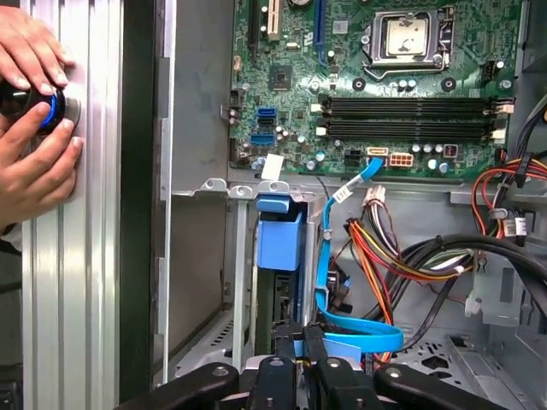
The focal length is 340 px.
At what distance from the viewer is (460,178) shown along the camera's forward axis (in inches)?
11.62

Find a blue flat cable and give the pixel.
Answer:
[324,257]

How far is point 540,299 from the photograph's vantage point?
0.194m

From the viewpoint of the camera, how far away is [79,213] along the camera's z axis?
0.397 metres

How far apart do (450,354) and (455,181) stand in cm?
15.2

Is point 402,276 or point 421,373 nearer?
point 421,373

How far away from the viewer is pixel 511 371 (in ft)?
0.842

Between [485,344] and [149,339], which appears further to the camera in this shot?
[485,344]

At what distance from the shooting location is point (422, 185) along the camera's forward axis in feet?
1.012

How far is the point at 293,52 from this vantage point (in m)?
0.316

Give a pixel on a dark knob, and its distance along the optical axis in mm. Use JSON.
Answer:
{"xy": [26, 99], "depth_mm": 348}

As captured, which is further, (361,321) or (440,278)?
(440,278)

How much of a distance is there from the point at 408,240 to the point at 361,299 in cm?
7.3

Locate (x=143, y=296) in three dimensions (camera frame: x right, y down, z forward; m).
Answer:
(-0.072, 0.049, 0.186)

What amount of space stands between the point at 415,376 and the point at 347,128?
9.27 inches

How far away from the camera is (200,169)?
28.2cm

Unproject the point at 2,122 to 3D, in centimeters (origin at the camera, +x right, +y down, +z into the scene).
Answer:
(-29.3, -9.4, 36.1)

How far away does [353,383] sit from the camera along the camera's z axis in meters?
0.101

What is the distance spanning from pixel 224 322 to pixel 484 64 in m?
0.308
